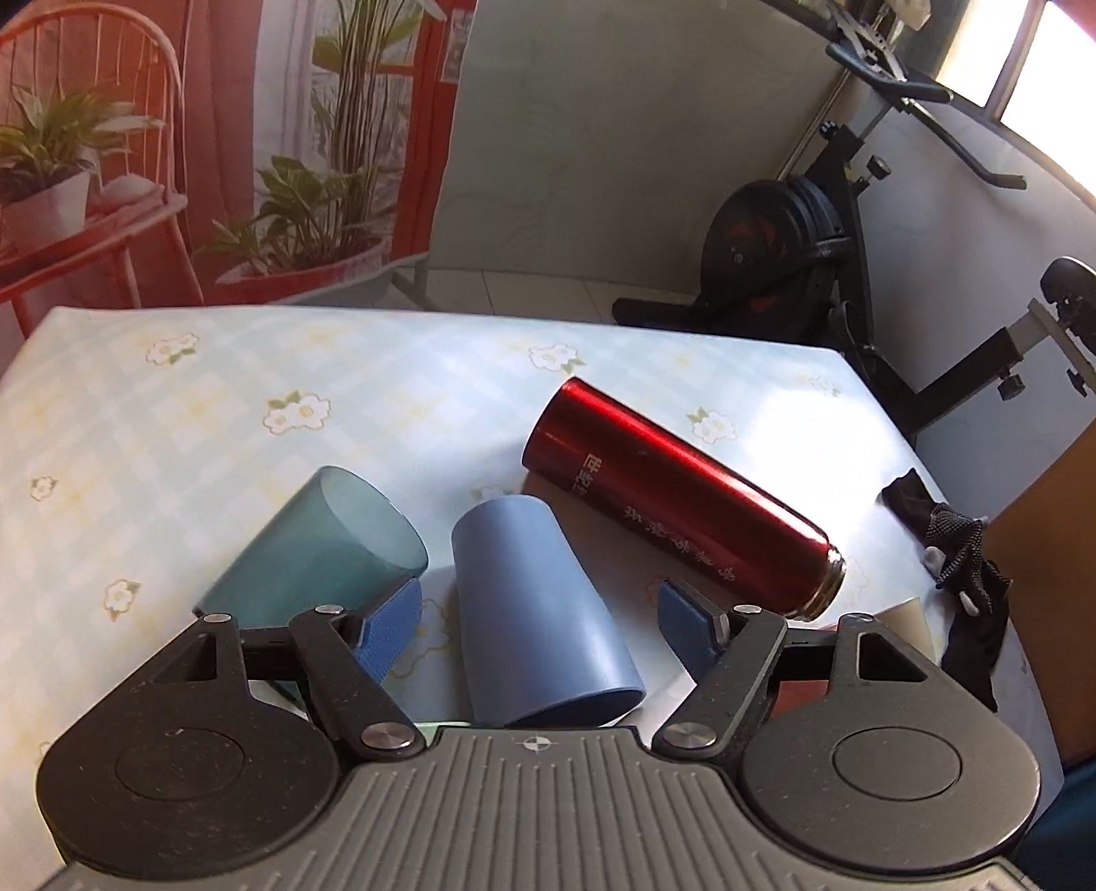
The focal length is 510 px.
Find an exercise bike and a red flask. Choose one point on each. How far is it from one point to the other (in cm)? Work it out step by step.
Exercise bike: at (786, 258), depth ≈ 101.5 cm
Red flask: at (629, 468), depth ≈ 27.6 cm
Difference in the image plane ≈ 70.1 cm
Depth difference = 101.5 − 27.6 = 73.9 cm
Straight-line distance = √(difference in the image plane² + depth difference²) = √(70.1² + 73.9²) = 101.9 cm
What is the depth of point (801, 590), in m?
0.254
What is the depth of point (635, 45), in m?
0.906
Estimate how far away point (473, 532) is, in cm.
23.2
